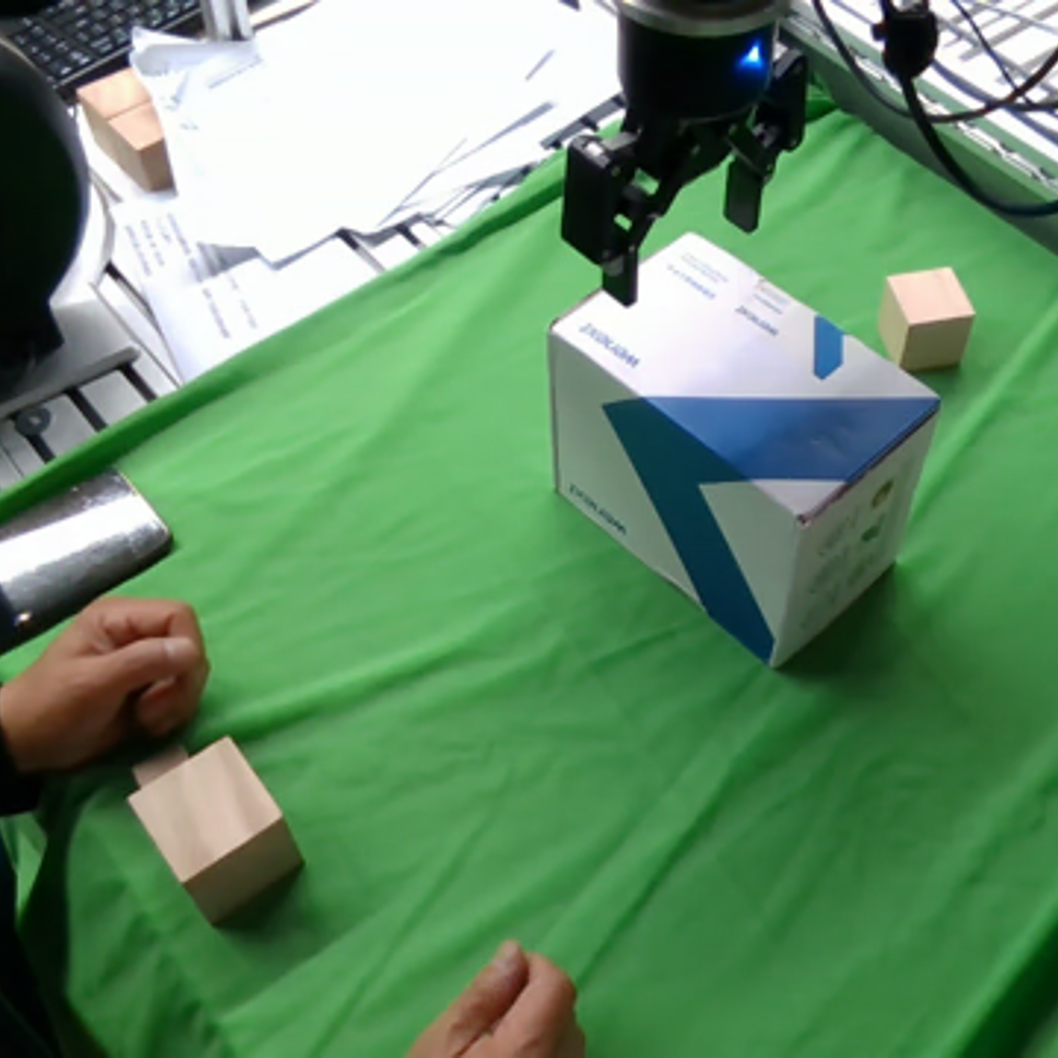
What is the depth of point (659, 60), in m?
0.617
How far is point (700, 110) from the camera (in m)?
0.632
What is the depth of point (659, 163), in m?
0.667
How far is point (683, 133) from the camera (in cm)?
66.2
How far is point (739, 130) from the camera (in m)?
0.679
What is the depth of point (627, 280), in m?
0.709
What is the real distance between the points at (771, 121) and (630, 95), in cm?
11.8
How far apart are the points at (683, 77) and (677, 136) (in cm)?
4.5
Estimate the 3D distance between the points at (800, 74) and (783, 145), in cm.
4.5
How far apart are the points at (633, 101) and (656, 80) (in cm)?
2.2
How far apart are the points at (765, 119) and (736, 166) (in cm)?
2.9
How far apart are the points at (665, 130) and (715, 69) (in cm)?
4.7
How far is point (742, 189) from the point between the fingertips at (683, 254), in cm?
4.8
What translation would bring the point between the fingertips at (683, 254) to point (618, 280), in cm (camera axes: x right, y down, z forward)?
-3.5, 2.1, -3.6
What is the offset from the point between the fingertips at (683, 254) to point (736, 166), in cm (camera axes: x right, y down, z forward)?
2.9, -4.7, -0.6
